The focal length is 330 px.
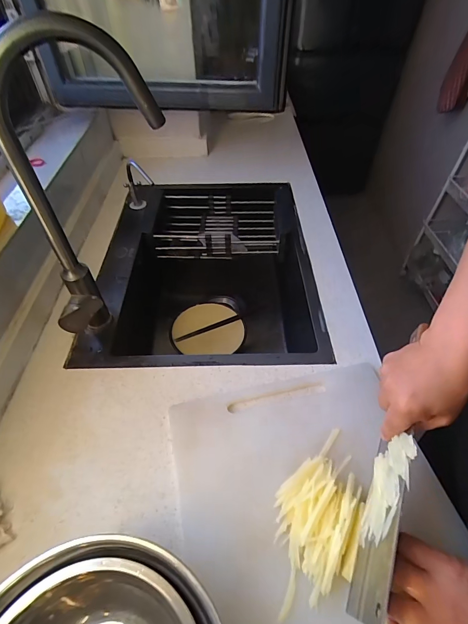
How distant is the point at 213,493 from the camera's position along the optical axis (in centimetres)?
40.6

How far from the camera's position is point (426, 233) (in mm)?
1532

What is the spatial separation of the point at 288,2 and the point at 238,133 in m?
0.57

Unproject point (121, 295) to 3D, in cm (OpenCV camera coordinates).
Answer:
(-22.3, -3.4, 65.2)

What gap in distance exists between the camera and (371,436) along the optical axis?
445 millimetres

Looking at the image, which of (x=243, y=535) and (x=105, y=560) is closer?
(x=105, y=560)

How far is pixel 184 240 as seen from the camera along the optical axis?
0.85 meters

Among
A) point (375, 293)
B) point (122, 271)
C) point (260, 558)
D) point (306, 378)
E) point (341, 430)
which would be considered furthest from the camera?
point (375, 293)

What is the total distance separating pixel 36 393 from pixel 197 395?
0.839ft

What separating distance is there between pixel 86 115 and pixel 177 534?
93.6cm

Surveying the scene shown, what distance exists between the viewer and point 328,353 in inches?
22.08

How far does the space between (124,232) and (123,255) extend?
0.10 metres

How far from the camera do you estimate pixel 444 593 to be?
27.9 centimetres

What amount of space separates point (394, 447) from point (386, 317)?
1.64 m

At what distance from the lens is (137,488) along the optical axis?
0.42 meters

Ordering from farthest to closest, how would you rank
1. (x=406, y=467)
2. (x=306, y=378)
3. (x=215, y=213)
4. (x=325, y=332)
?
(x=215, y=213) > (x=325, y=332) > (x=306, y=378) > (x=406, y=467)

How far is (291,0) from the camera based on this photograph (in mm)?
635

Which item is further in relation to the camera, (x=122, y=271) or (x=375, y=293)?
(x=375, y=293)

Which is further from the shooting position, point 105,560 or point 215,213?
point 215,213

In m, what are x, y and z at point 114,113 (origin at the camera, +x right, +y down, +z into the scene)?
(-0.313, -0.520, 0.856)

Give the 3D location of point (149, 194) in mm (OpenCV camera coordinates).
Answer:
(-228, -318, 885)

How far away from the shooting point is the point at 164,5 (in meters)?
0.76

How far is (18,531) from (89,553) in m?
0.14
